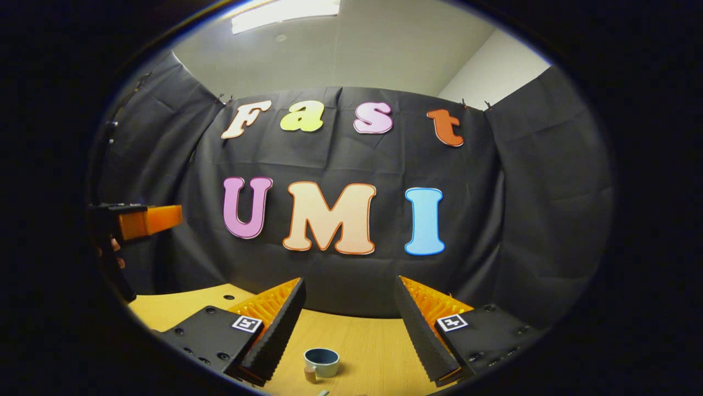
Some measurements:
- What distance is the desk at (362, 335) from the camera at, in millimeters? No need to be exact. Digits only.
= 453
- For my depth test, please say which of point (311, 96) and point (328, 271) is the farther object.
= point (311, 96)
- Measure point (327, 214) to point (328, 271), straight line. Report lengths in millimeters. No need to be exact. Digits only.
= 264
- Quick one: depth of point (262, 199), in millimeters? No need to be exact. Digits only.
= 673
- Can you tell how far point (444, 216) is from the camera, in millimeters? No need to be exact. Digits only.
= 686
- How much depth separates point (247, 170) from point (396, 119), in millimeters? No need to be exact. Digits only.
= 149
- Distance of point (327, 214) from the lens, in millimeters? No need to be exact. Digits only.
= 699
